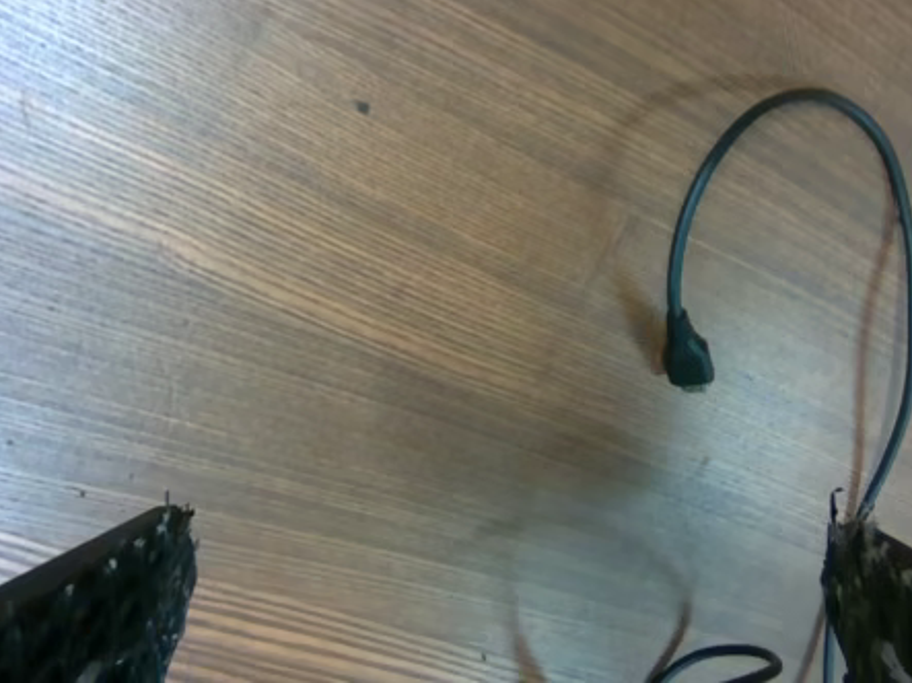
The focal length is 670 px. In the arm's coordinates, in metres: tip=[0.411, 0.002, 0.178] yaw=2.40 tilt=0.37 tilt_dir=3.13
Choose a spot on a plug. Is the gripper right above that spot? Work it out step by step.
Plug: at (690, 371)
Where the gripper would land: (389, 301)
Error right in the picture ≈ 0.140 m
Error up in the picture ≈ -0.041 m
Picture right, in the arm's axes = (cos(yaw), sin(yaw)) = (cos(2.40), sin(2.40)) = (-0.737, 0.675)
Picture up, in the arm's axes = (-sin(yaw), cos(yaw)) = (-0.675, -0.737)
Move = error right × picture right + error up × picture up = 0.140 × (-0.737, 0.675) + (-0.041) × (-0.675, -0.737) = (-0.076, 0.125) m
Target = tip + move = (0.411, 0.002) + (-0.076, 0.125) = (0.335, 0.127) m
Length of the move = √((-0.076)² + 0.125²) = 0.146 m
Lined up (within 0.02 m)? 0.146 ≥ 0.02, so no
